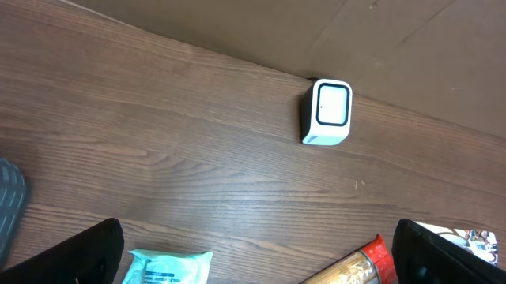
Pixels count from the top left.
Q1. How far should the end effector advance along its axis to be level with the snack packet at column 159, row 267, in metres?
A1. 0.205 m in the pointing direction.

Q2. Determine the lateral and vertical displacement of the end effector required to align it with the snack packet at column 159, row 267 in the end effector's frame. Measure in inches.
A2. It's 6.0 in left and 11.2 in down in the gripper's frame.

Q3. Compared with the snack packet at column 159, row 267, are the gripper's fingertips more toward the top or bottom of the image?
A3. The gripper's fingertips are nearer the top of the image than the snack packet at column 159, row 267.

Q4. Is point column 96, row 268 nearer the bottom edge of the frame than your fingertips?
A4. Yes.

